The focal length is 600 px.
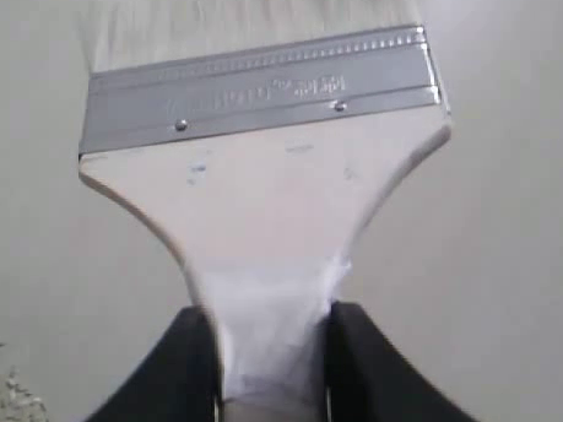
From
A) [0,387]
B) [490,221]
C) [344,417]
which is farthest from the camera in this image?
[490,221]

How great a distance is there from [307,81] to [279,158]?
0.90 inches

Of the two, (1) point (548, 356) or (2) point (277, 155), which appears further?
(1) point (548, 356)

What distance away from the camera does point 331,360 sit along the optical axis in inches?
4.28

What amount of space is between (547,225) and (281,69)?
0.997 feet

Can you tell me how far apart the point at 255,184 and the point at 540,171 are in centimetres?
31.9

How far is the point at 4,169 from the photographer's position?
277mm

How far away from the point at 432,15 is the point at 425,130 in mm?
276

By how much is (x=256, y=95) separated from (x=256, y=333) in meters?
0.06

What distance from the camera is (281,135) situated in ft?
0.45

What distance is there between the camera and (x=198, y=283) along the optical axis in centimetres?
12.5

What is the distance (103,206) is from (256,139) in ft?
0.57

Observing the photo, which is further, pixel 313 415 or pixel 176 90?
pixel 176 90

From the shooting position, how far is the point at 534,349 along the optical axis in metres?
0.38

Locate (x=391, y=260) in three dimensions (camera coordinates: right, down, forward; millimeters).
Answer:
(63, 28, 350)

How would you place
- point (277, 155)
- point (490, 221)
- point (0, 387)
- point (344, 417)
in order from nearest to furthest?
point (344, 417), point (277, 155), point (0, 387), point (490, 221)

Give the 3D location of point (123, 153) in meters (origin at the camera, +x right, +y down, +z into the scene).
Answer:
(-0.037, -0.013, 0.140)

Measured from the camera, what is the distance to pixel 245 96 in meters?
0.14

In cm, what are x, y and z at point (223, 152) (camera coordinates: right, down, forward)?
(-1.3, -1.3, 13.7)

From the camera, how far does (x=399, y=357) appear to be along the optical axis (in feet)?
0.31

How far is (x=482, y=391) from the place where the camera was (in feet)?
1.18

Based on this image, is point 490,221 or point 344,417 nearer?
point 344,417

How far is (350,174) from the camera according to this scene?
0.13 metres
